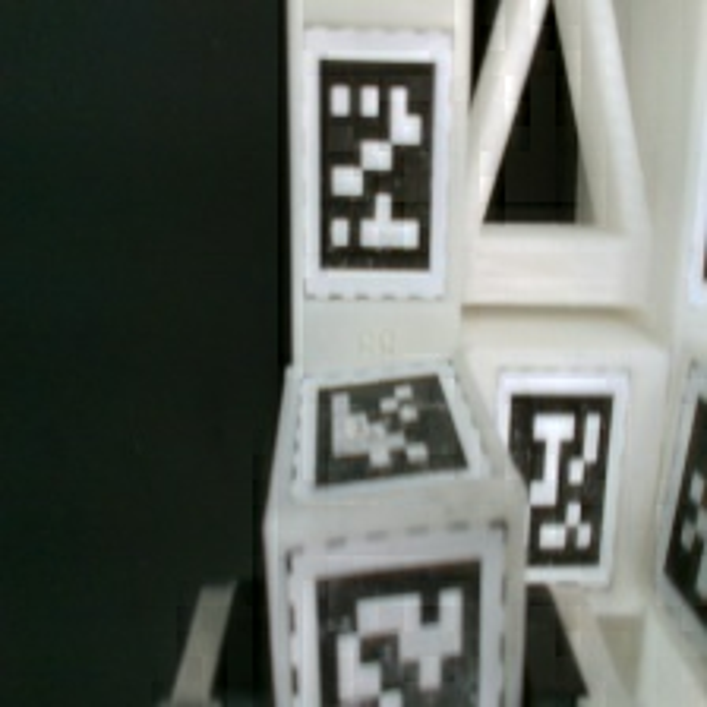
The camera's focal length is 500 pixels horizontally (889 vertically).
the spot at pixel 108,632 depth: 20.2cm
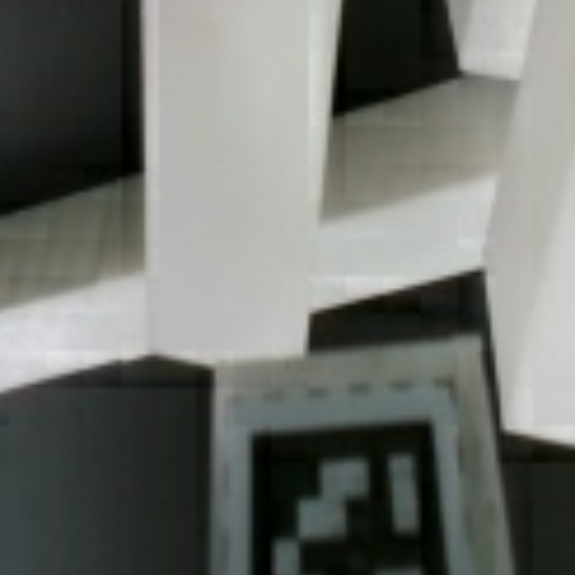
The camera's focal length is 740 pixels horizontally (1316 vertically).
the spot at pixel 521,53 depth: 19.4cm
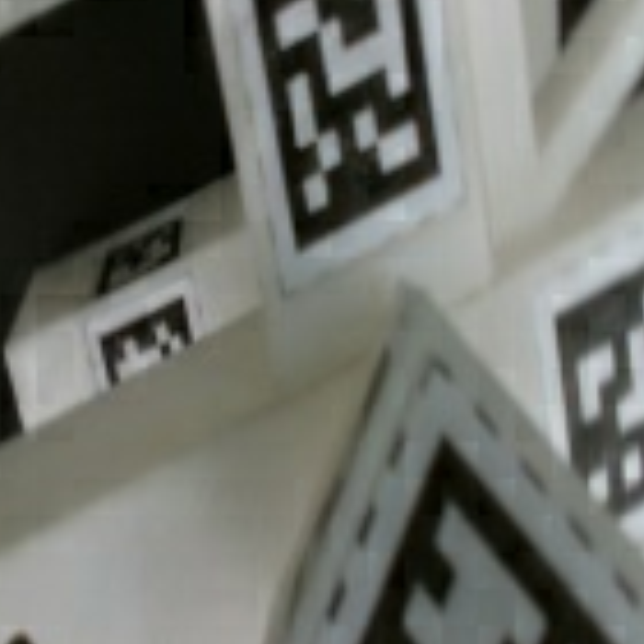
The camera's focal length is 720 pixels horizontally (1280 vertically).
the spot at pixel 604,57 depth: 10.5cm
